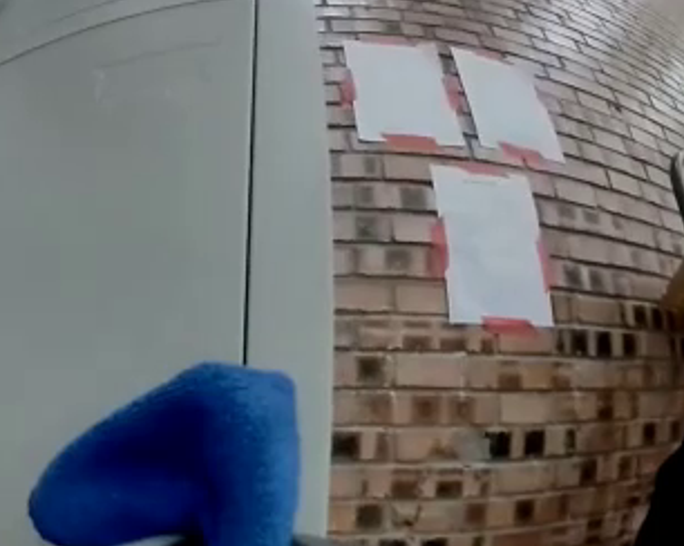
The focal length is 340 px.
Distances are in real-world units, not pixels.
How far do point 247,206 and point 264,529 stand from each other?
0.372 feet

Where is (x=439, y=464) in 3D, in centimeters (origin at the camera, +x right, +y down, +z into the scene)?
(17.5, 29.9, 50.7)

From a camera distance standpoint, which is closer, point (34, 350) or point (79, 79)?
point (34, 350)

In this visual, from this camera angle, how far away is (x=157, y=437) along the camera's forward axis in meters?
0.083

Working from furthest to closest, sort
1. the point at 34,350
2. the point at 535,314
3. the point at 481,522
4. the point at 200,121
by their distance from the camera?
the point at 535,314, the point at 481,522, the point at 200,121, the point at 34,350

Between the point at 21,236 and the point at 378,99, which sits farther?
the point at 378,99

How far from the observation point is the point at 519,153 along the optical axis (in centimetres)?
73.6

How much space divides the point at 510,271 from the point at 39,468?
70.5 centimetres

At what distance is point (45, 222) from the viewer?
0.121 m

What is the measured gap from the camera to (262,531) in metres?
0.072

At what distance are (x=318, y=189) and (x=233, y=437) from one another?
9.7 cm

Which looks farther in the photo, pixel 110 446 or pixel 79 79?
pixel 79 79

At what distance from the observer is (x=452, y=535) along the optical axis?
47.2cm

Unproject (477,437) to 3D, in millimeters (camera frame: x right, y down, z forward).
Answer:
(240, 259, 531)

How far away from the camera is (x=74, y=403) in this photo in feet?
0.316

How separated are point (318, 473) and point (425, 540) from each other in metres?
0.526

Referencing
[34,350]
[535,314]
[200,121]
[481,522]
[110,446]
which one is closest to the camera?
[110,446]

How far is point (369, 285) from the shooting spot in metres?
0.584

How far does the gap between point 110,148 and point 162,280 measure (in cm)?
7.7

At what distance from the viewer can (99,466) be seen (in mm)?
77

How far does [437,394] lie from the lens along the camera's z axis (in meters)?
0.542

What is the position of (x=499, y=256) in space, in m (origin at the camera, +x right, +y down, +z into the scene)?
(0.288, -0.038, 0.642)

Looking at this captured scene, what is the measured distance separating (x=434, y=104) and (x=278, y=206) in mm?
732
